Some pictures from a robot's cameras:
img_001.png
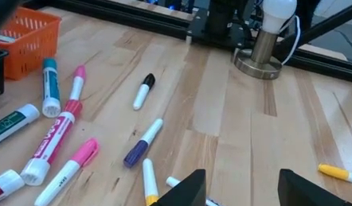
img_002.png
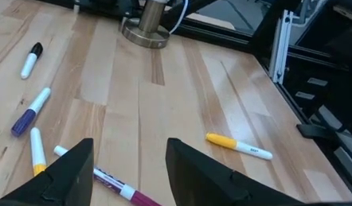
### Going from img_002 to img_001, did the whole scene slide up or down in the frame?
Down

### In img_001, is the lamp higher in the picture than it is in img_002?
No

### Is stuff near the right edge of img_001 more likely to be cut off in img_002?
No

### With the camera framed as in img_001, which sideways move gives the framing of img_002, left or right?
Right

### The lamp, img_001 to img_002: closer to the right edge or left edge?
Left edge

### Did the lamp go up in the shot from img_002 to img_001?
No

